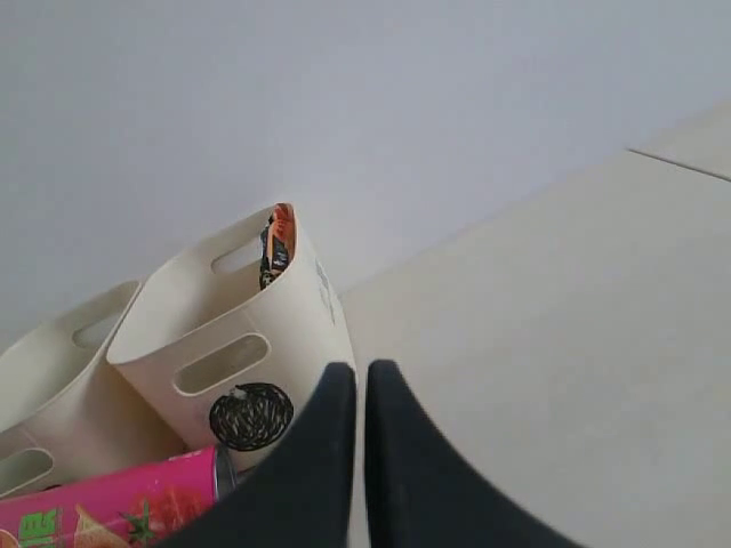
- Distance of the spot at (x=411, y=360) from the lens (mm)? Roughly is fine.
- It's 515 millimetres away.
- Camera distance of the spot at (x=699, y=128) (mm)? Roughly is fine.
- It's about 646 millimetres away.
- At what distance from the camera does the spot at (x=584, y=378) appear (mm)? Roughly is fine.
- The spot at (x=584, y=378) sits about 399 millimetres away.
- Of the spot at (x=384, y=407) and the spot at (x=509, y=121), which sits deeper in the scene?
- The spot at (x=509, y=121), it's more distant.
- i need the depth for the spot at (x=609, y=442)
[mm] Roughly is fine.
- Somewhere near 346 millimetres.
